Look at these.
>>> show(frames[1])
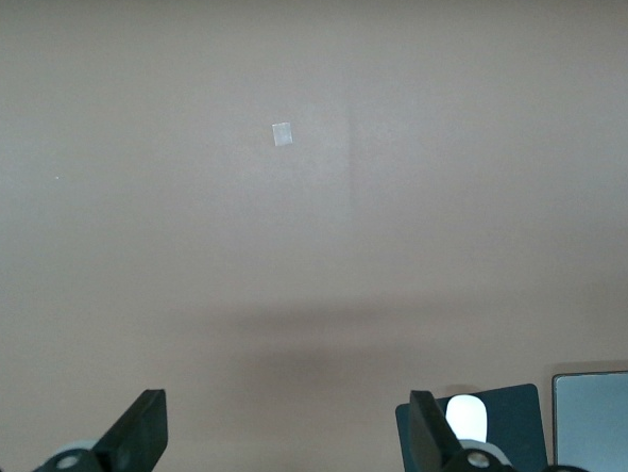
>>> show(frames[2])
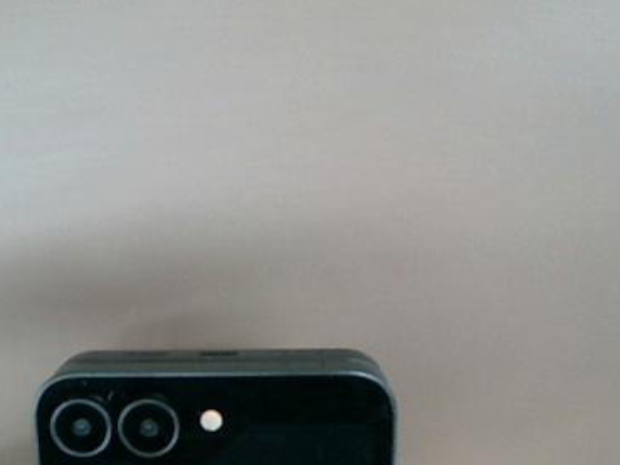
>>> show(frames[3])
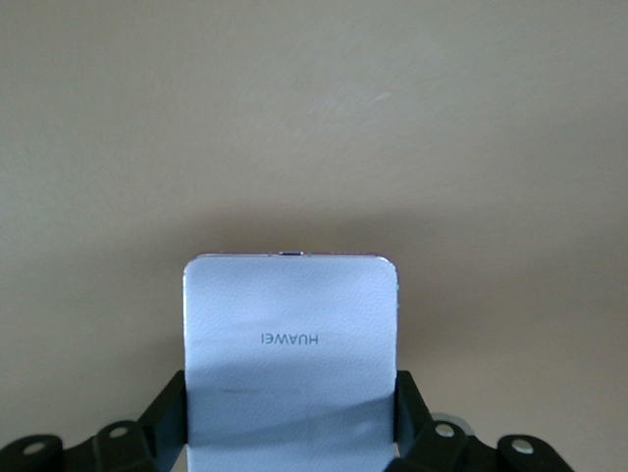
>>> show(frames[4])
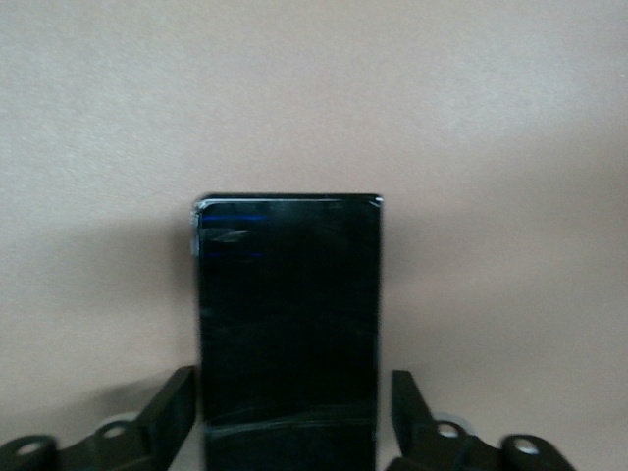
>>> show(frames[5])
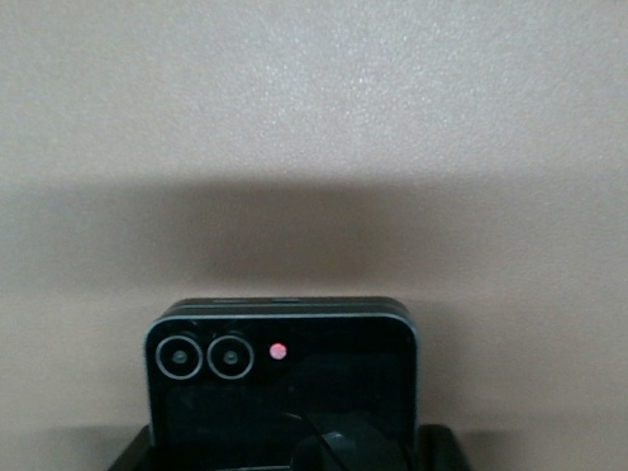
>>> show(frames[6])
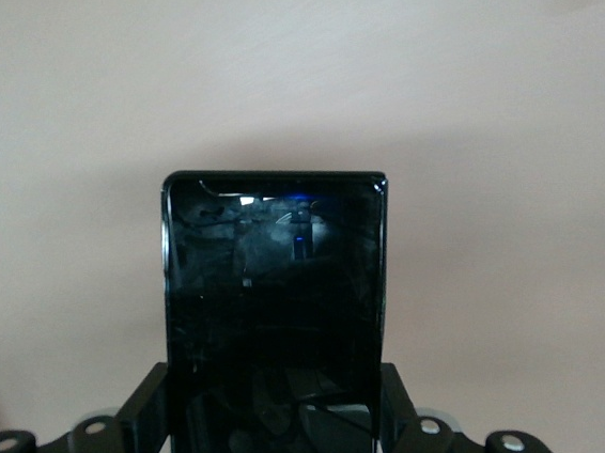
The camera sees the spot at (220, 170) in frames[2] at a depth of nine inches.
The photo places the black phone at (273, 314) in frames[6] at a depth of five inches.
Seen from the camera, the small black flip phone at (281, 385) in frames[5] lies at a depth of five inches.
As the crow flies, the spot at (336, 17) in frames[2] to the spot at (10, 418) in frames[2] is seven inches.
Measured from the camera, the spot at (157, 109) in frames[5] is five inches away.
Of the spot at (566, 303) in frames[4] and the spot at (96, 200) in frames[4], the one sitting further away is the spot at (566, 303) in frames[4].
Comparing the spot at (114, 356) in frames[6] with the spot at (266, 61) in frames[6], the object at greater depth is the spot at (114, 356) in frames[6].
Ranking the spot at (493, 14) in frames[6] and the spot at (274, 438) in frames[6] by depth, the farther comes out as the spot at (493, 14) in frames[6].
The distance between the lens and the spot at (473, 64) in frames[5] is five inches.
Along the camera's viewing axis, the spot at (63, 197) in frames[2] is eight inches out.
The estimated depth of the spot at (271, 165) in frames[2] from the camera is nine inches.
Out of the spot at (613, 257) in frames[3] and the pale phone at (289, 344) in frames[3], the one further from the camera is the spot at (613, 257) in frames[3].
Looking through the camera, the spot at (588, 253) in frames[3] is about nine inches away.
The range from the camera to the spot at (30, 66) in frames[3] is seven inches.
